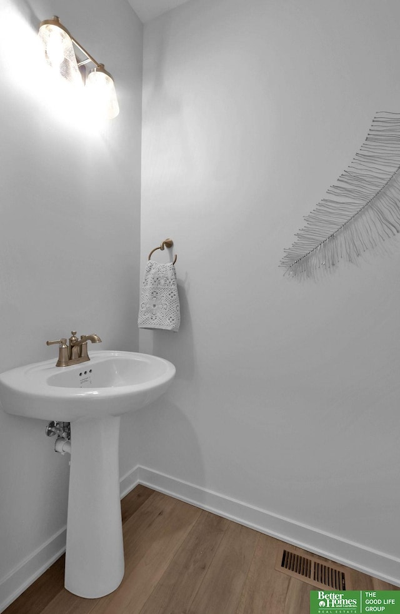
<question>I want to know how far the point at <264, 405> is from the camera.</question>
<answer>Approximately 1392 millimeters.</answer>
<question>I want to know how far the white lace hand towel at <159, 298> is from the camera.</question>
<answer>Approximately 1482 millimeters.</answer>
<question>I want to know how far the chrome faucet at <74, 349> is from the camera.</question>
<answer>Approximately 1208 millimeters.</answer>
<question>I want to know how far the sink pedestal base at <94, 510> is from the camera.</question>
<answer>Approximately 1111 millimeters.</answer>
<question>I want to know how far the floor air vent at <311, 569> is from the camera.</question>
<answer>Approximately 1235 millimeters.</answer>
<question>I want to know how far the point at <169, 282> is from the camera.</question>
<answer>Approximately 1471 millimeters.</answer>
